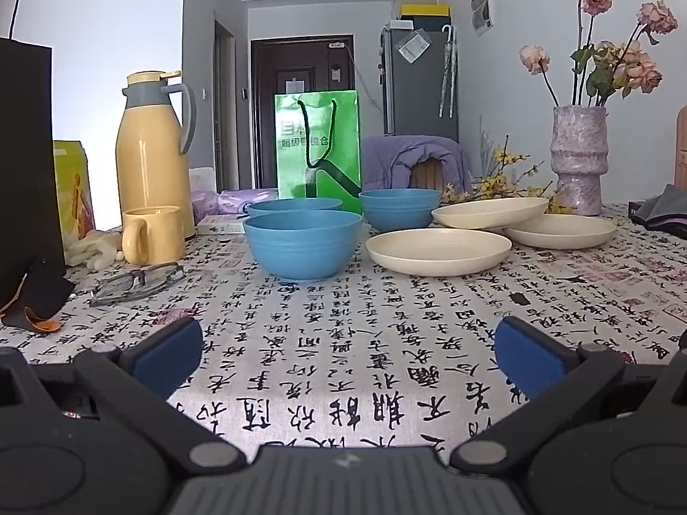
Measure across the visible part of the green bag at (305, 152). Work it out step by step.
Real size: about 17.1 cm
Edges: (276, 154), (359, 151)
Size in pixels = sqrt((359 - 276)^2 + (154 - 151)^2) = 83 px
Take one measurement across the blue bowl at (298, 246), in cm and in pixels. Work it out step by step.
Real size: about 12.8 cm
Edges: (249, 246), (357, 246)
Size in pixels = 357 - 249 = 108 px
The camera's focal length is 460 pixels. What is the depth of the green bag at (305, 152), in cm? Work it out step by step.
Distance = focal length * real size / size in pixels = 460 * 17.1 / 83 = 94.8 cm
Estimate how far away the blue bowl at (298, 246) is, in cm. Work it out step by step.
Distance = focal length * real size / size in pixels = 460 * 12.8 / 108 = 54.5 cm
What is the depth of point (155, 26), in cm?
289.3
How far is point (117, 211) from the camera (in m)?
3.064
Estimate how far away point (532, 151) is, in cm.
210.1
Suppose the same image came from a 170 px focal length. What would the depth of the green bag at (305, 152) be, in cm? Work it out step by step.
Distance = focal length * real size / size in pixels = 170 * 17.1 / 83 = 35.0 cm
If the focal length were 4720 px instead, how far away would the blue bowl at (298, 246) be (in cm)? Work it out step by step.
Distance = focal length * real size / size in pixels = 4720 * 12.8 / 108 = 559.4 cm
